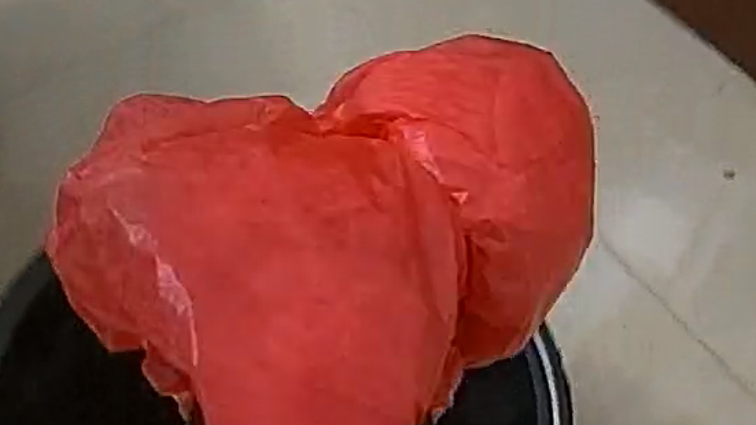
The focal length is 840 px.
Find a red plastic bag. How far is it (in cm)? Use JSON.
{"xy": [310, 278], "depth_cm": 10.4}
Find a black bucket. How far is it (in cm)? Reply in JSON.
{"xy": [59, 407], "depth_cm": 38.2}
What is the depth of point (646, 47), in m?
0.786
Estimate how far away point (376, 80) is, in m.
0.138
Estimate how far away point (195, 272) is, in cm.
10.6
